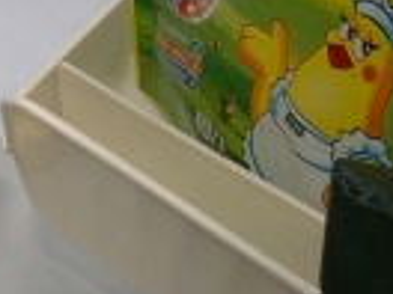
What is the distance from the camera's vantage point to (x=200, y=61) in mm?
220

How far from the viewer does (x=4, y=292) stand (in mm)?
230

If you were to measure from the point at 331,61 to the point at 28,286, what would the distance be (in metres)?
0.135

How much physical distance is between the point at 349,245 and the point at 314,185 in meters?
0.100

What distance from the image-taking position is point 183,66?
0.763 ft

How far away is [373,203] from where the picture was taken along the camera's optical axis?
0.302 feet

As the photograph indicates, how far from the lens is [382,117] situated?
16.4 centimetres

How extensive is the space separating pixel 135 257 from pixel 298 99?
68 millimetres

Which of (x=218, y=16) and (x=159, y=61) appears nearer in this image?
(x=218, y=16)

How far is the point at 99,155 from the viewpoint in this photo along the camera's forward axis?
0.525 feet

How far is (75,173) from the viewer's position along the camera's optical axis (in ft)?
0.580

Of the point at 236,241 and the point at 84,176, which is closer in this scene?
the point at 236,241

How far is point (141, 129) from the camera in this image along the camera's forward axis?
0.691 feet

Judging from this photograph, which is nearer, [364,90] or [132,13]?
[364,90]

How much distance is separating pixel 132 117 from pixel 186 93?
3.3cm

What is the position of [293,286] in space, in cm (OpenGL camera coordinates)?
(2.1, -3.1, -14.8)

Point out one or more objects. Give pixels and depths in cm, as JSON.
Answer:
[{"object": "cream tray", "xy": [167, 250], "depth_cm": 17.9}]

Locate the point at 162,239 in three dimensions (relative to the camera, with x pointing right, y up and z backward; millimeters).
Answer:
(-10, -25, -175)
